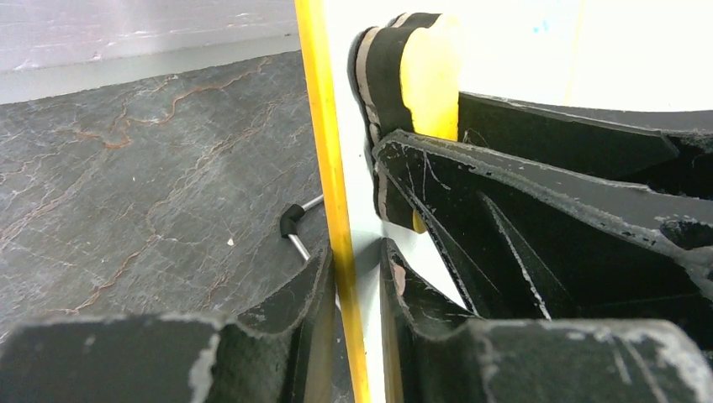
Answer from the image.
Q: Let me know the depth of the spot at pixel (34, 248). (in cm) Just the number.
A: 17.5
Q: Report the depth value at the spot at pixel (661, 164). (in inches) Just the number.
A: 4.0
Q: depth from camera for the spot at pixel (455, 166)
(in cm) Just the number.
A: 10.0
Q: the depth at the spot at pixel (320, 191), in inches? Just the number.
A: 11.2
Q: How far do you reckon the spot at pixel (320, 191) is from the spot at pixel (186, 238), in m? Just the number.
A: 0.105
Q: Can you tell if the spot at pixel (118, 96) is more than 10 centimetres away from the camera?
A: yes
